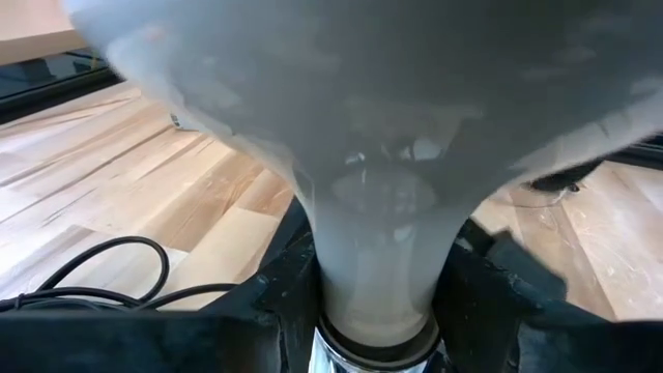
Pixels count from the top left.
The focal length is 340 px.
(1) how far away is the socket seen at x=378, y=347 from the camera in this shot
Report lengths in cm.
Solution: Roughly 8.6 centimetres from the viewpoint.
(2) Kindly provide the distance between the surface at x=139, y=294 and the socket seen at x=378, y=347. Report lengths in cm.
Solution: Best guess: 14.3 centimetres.
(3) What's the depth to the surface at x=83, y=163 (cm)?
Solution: Its depth is about 26.4 centimetres.
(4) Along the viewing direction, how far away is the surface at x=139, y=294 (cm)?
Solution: Around 17.3 centimetres.
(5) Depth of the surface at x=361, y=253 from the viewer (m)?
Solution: That's 0.071 metres.
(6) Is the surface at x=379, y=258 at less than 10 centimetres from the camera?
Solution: yes
